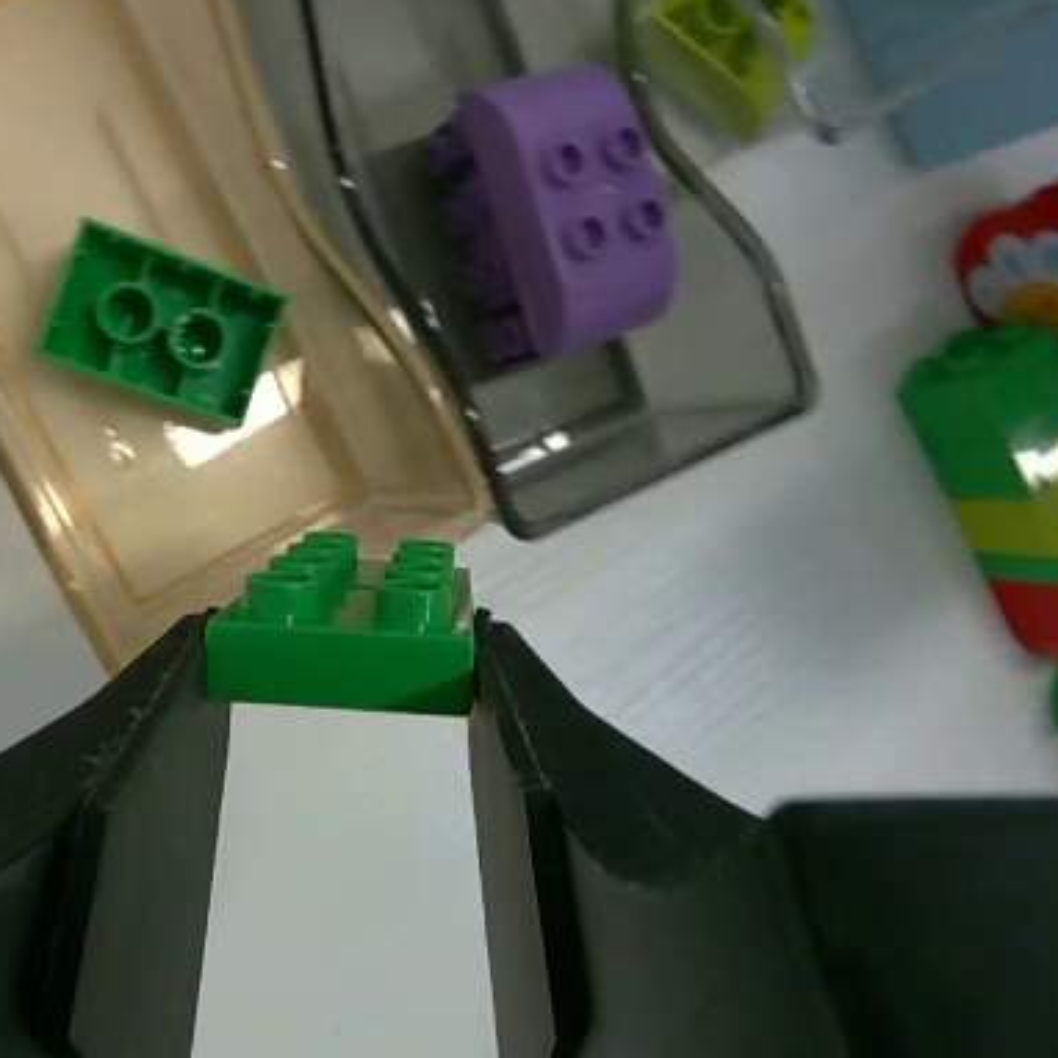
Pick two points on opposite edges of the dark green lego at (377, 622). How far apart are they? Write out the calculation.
True span ≈ 3.1 cm
Edge pixels: (221, 613), (472, 629)
Span in the image = sqrt((472 - 221)^2 + (629 - 613)^2) = 252 px
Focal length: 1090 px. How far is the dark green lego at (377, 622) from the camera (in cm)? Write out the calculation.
Depth = focal length * true span / span in the image = 1090 * 3.1 / 252 = 13.4 cm
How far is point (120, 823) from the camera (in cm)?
8.7
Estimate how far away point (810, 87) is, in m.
0.31
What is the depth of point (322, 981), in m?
0.27
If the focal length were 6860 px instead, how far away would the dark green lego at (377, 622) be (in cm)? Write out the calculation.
Depth = focal length * true span / span in the image = 6860 * 3.1 / 252 = 84.4 cm
